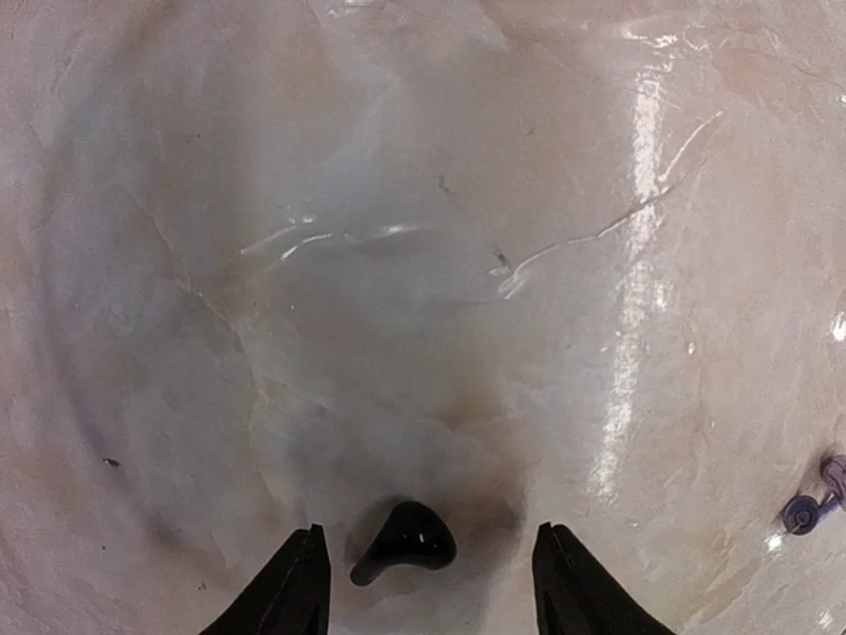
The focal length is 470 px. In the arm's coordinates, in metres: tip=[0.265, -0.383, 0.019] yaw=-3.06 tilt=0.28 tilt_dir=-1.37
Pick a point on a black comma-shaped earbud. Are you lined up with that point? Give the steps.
Black comma-shaped earbud: at (413, 536)
Going straight down, the gripper lands at: (431, 527)
Gap right in the image ≈ -0.004 m
Gap up in the image ≈ -0.003 m
Image right, in the arm's axes = (cos(yaw), sin(yaw)) = (cos(-3.06), sin(-3.06)) = (-0.997, -0.082)
Image up, in the arm's axes = (-sin(yaw), cos(yaw)) = (0.082, -0.997)
Move = gap right * image right + gap up * image up = -0.004 * (-0.997, -0.082) + (-0.003) * (0.082, -0.997) = (0.004, 0.003) m
Goal = tip + move = (0.265, -0.383) + (0.004, 0.003) = (0.269, -0.380) m
Length of the move = sqrt(0.004^2 + 0.003^2) = 0.005 m
Lined up (within 0.02 m)? 0.005 < 0.02, so yes
